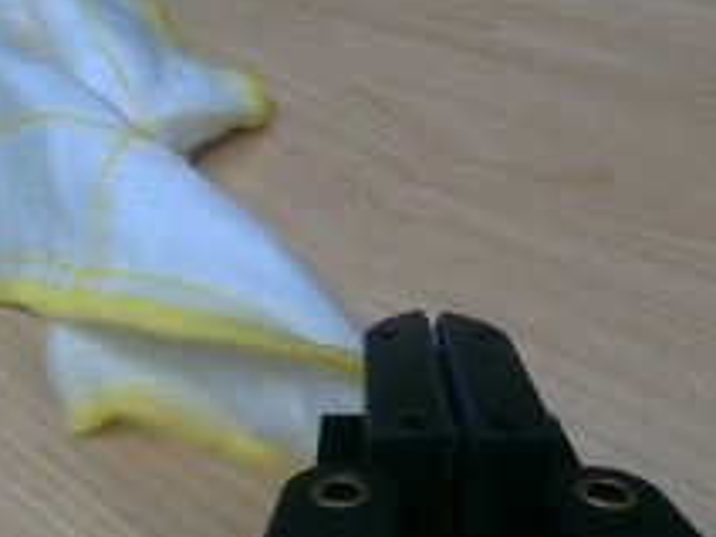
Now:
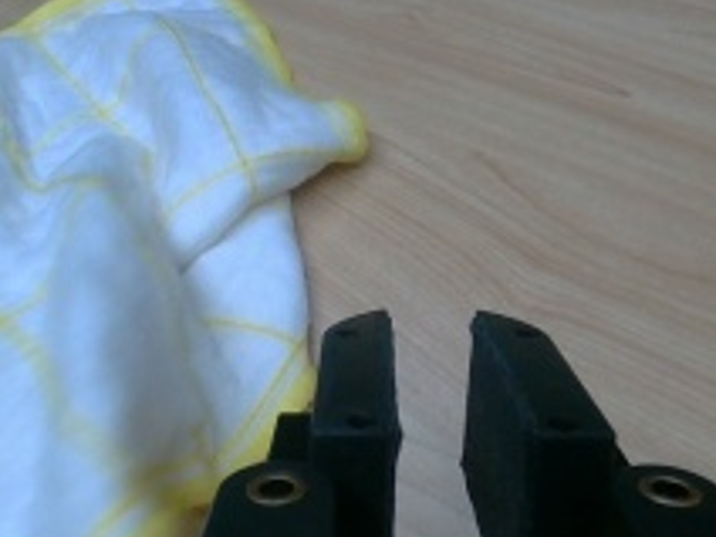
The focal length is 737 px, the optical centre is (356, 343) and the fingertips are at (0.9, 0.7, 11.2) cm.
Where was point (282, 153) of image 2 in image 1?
[181, 114]
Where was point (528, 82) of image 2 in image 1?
[406, 24]
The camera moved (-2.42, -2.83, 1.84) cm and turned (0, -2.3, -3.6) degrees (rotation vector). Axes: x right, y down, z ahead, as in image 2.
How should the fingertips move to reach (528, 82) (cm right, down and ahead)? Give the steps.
Same point in image 1: (406, 24)
Lens distortion: small
With the camera's turn undone = (406, 24) rotated by (0, 2.3, 3.6) degrees = (456, 27)
Parallax in x = 456 - 528 = -72 px
Pixels from centre = 456 - 356 = 100 px
Depth = (focal length · move right - pixels from centre · move ahead) / parallax = (737 · (-2.42) - 100 · 1.84) / (-72) = (-1783.54 - 184) / (-72) = -1967.54 / (-72) = 27.3 cm
Right of the camera = (x - centre x) · depth / focal length = (528 - 356) · 27.3 / 737 = 6.4 cm
Down from the camera = (y - centre y) · depth / focal length = (82 - 343) · 27.3 / 737 = -9.7 cm
From the fingertips = (right, down, depth) - fingertips = (6.4, -9.7, 27.3) - (0.9, 0.7, 11.2) = (5.5, -10.4, 16.1) cm
Between the fingers? no
